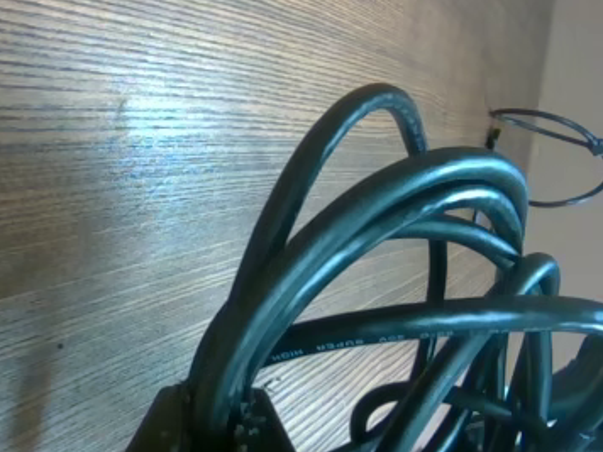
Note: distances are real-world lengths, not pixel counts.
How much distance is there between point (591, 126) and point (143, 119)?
0.811m

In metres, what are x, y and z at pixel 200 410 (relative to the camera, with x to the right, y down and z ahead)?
(-0.016, 0.029, 0.085)

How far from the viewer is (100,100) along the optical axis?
167mm

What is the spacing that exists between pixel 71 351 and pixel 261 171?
0.120 m

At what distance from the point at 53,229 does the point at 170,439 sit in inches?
4.27

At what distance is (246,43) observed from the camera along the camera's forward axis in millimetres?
230

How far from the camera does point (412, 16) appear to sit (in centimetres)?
38.8

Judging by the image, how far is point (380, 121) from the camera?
1.213ft

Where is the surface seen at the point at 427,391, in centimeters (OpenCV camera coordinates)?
(2.7, 3.7, 12.9)

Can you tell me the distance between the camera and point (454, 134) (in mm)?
521

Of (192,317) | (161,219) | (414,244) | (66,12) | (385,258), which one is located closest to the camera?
(66,12)

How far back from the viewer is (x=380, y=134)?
0.373 metres

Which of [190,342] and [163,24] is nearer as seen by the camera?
[163,24]

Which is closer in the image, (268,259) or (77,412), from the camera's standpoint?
(268,259)

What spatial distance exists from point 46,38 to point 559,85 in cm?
84.7

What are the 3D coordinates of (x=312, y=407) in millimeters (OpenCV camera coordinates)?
(6, 114, 351)

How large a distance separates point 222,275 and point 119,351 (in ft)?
0.205

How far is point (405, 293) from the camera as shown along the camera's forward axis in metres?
0.476

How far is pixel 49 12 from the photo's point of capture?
0.146 m

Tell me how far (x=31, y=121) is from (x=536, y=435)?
0.557 feet

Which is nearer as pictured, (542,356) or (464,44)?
(542,356)

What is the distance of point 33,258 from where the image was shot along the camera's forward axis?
0.154 metres

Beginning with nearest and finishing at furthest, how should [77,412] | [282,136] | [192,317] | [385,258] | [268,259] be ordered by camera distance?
1. [268,259]
2. [77,412]
3. [192,317]
4. [282,136]
5. [385,258]
